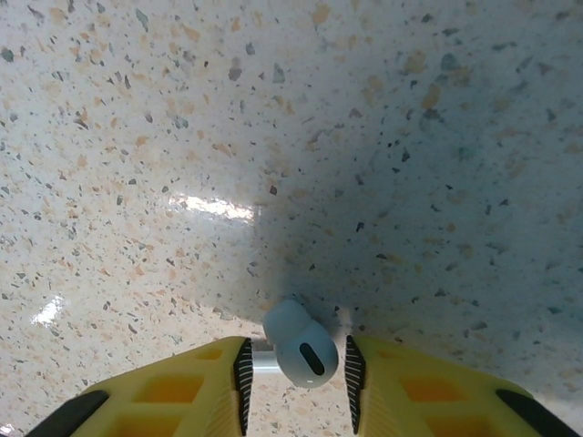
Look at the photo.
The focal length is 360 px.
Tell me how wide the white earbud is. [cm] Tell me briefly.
About 1.4cm, judging by the image.
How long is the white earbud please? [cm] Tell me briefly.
Approximately 2.2cm.
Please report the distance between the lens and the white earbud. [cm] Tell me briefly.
8.7cm.
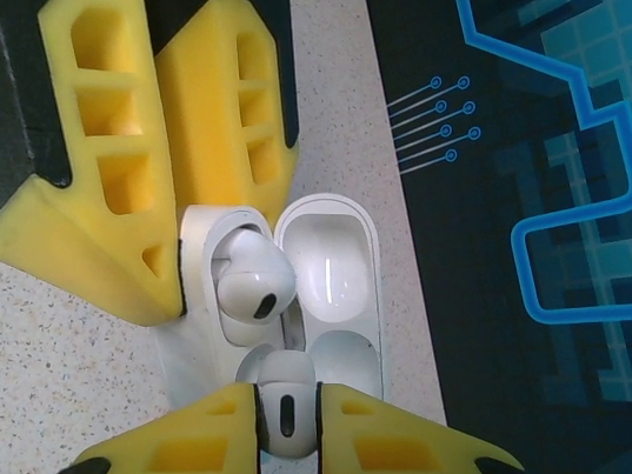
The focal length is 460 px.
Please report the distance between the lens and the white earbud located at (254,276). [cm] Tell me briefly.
8.5cm.
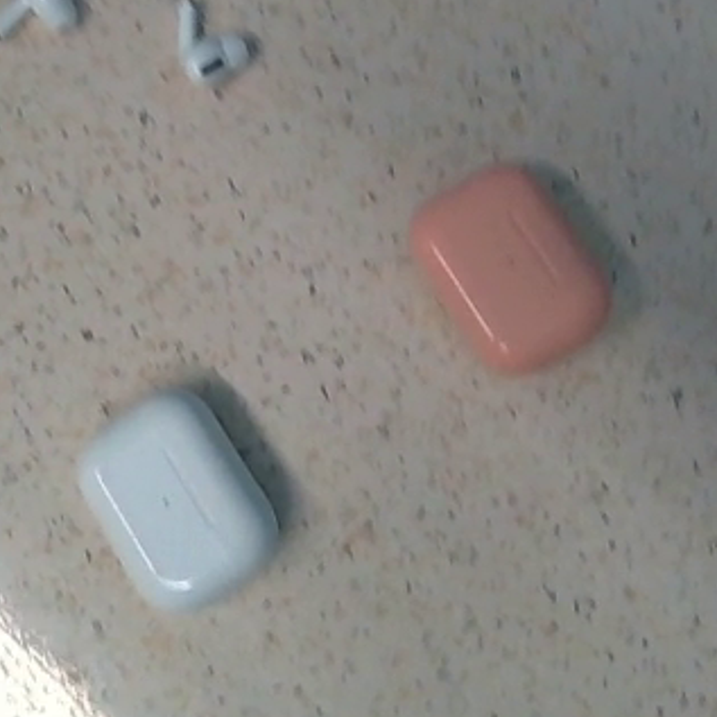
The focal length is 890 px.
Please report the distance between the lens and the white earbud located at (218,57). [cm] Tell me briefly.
28.9cm.
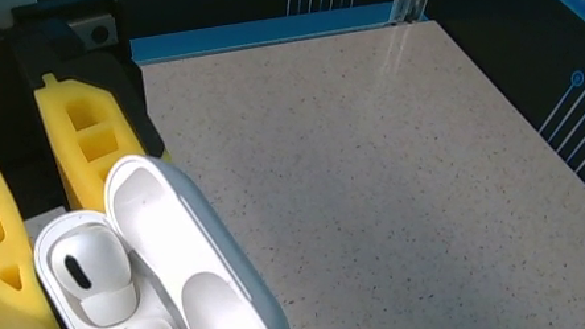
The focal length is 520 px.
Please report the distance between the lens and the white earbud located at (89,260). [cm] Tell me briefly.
10.7cm.
